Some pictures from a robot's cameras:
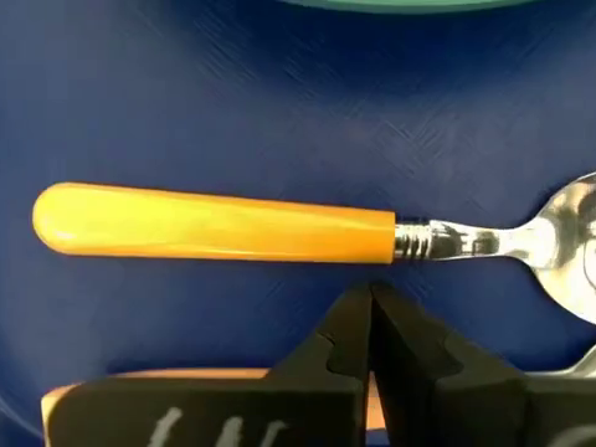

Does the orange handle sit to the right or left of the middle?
left

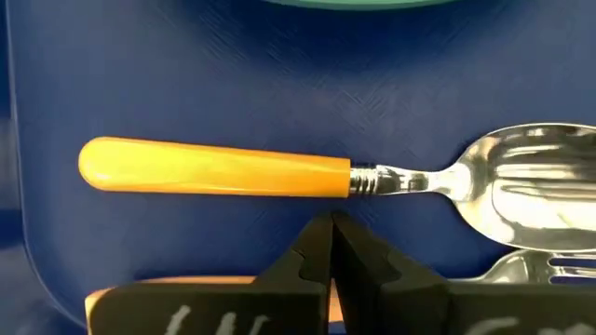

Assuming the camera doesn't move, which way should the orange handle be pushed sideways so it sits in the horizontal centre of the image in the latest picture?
right

